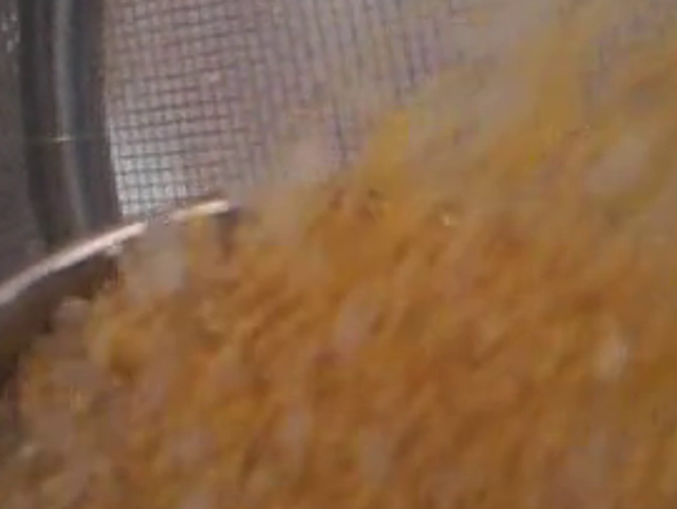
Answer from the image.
Does the gap between the lens and the point at (430, 470) exceed 5 centimetres? (Y/N)
Y
Camera-wise, the point at (171, 427) or the point at (194, 166), which is closer? Tell me briefly.
The point at (171, 427) is closest.
Quick check: how far is the point at (104, 91) from the point at (430, 470)? Tell me briefly.
I'd say 13.7 centimetres.
Between the point at (194, 166) and the point at (83, 51), how far is it? Tell me briefly.
Somewhere around 2.8 centimetres.
Is the point at (83, 51) more than 9 centimetres from where the picture was taken? (Y/N)
Y
Camera distance of the point at (377, 21)? Tell me briefly.
Approximately 19.5 centimetres.
